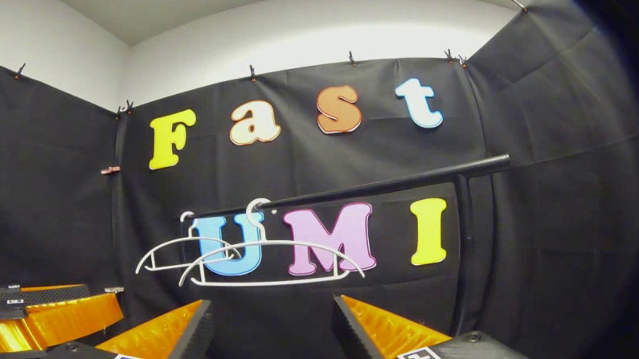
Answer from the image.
- I want the depth gap: how far behind the point at column 221, row 150 is the point at column 336, row 10? Reply in plain English.
- That's about 536 mm.
- Of the two, the point at column 64, row 151 and the point at column 350, row 67, which one is farther back? Reply in plain English.
- I think the point at column 350, row 67.
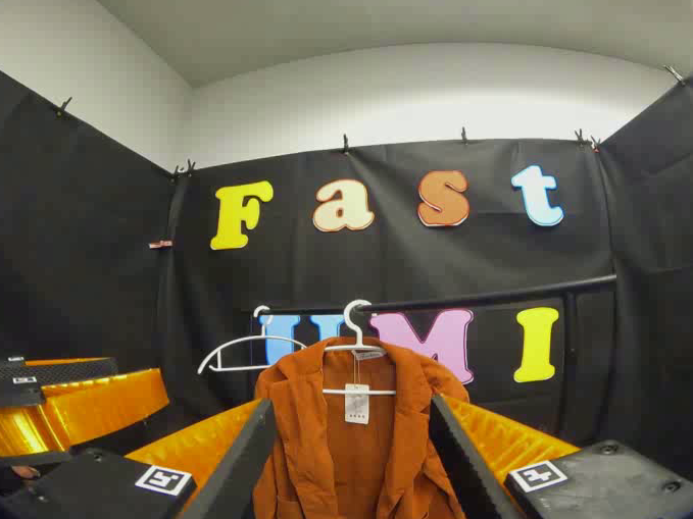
- I want the depth gap: how far behind the point at column 93, row 287 is the point at column 399, row 124? Reply in plain English.
- That's about 733 mm.
- Of the two, the point at column 157, row 224 and the point at column 435, row 90, which one is farther back? Reply in plain English.
- I think the point at column 435, row 90.
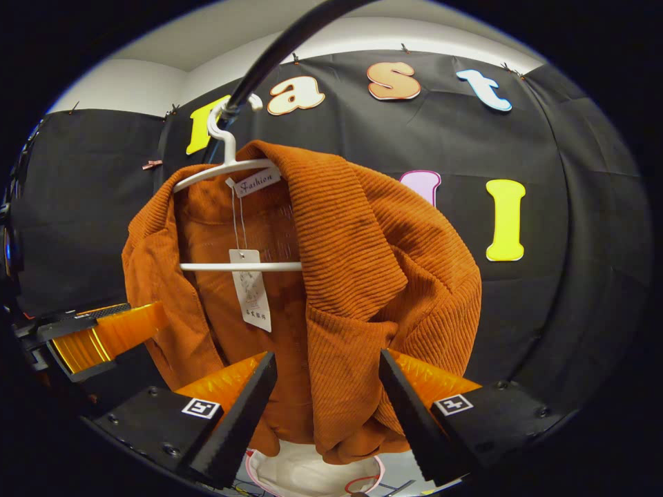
- I want the depth gap: how far behind the point at column 177, row 255 is the point at column 400, row 148? Reply in plain English.
- That's about 422 mm.
- Of the two, the point at column 362, row 322 and the point at column 505, row 200, which one is farther back? Reply in plain English.
- I think the point at column 505, row 200.
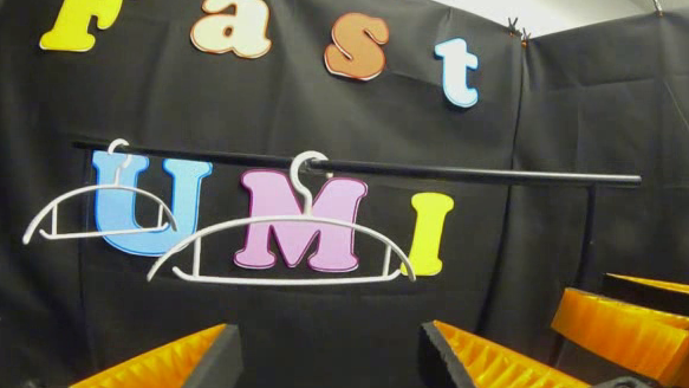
- Of the two, the black rail @ column 474, row 173 and the point at column 180, row 231, which one is farther back? Reply in plain English.
- I think the point at column 180, row 231.
